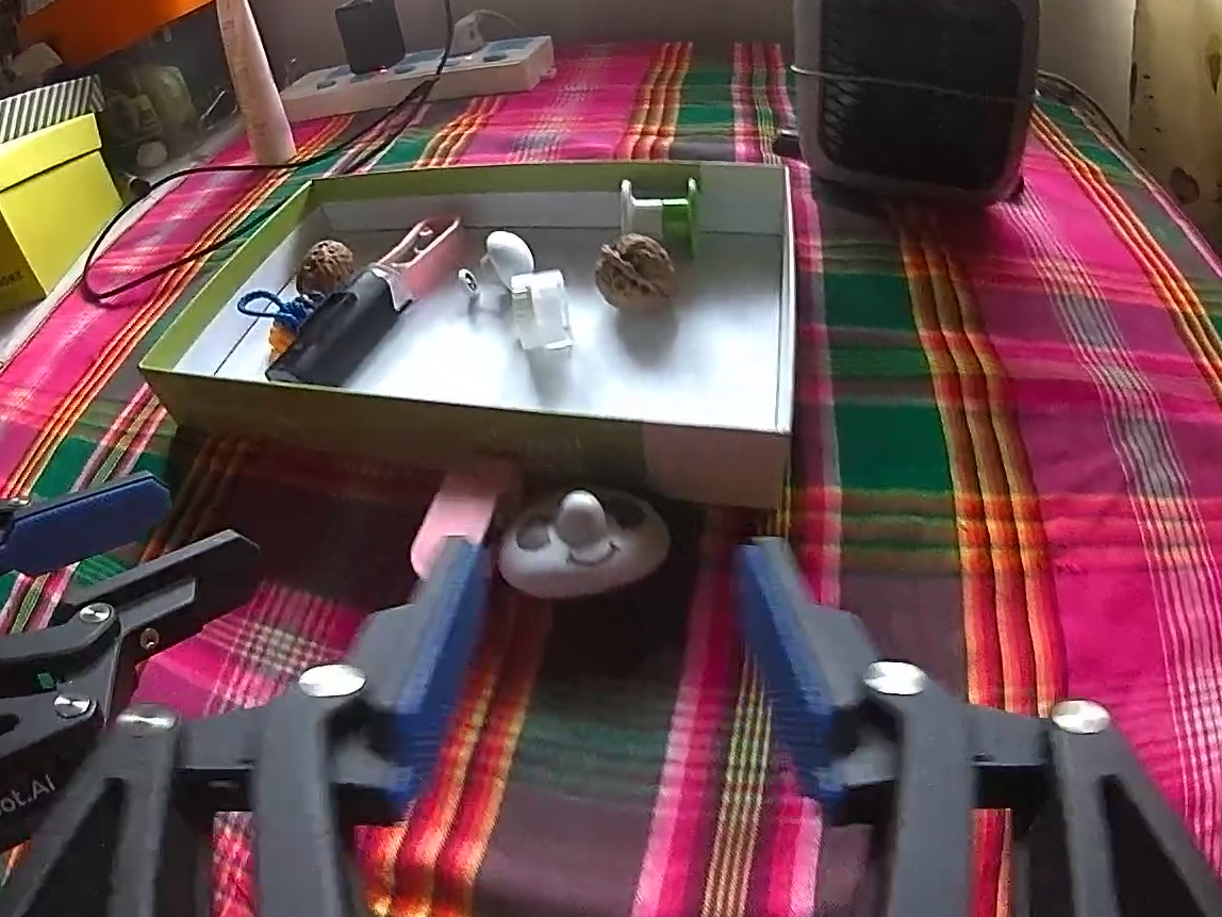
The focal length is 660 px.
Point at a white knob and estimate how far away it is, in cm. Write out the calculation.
Location: (583, 527)
Edges: (570, 492), (593, 563)
Span in the image = sqrt((593 - 570)^2 + (563 - 492)^2) = 75 px
Real span: about 1.9 cm
Distance = focal length * real span / span in the image = 660 * 1.9 / 75 = 16.7 cm
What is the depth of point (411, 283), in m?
0.266
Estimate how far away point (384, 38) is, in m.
0.479
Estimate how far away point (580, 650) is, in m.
0.161
